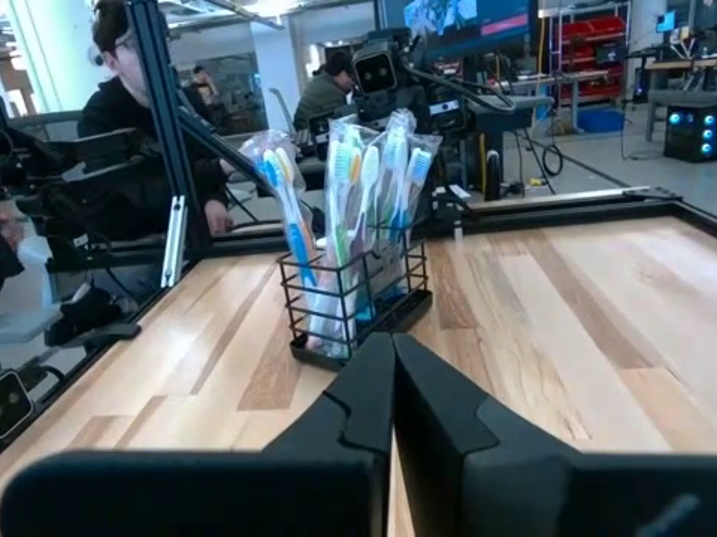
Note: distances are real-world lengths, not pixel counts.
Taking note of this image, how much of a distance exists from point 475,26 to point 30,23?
3360 mm

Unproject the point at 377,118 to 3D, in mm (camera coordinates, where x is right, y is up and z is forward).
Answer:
(21, 175, 565)

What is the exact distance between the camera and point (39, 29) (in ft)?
10.370

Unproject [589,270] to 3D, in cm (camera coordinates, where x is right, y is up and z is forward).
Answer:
(27.0, -0.3, 57.2)

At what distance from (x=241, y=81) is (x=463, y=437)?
4852mm

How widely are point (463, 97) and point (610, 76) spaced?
5659 millimetres

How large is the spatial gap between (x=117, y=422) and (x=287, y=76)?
449.6 centimetres

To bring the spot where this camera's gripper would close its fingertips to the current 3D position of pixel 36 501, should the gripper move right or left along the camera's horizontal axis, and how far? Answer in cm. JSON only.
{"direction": "left", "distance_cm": 3.1}

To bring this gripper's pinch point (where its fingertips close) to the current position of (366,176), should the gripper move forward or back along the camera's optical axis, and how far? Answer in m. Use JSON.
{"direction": "forward", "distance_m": 0.287}

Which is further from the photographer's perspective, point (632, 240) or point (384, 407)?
point (632, 240)

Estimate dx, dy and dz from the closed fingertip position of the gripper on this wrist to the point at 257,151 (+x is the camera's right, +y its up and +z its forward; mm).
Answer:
(-88, 112, 275)

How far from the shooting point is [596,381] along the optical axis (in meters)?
0.383

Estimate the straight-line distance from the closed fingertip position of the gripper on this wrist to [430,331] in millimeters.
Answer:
384

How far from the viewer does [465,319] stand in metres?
0.500

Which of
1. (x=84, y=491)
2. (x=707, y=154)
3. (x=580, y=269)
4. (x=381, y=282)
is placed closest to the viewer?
(x=84, y=491)

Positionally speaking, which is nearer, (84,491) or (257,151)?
(84,491)

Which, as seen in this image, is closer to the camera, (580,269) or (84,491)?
(84,491)

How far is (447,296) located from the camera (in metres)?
0.553

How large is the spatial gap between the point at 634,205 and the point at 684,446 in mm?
508

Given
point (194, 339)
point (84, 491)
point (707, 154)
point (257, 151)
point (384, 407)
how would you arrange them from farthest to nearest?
point (707, 154), point (194, 339), point (257, 151), point (384, 407), point (84, 491)

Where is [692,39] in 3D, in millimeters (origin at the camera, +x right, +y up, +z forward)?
(3297, 2265, 4848)

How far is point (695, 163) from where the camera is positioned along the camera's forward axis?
13.962 ft

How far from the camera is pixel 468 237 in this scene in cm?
72.8

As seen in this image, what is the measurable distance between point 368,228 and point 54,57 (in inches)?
149.25

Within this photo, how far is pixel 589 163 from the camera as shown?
459.3 centimetres

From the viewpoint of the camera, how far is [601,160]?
4.685m

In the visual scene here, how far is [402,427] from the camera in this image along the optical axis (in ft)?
0.288
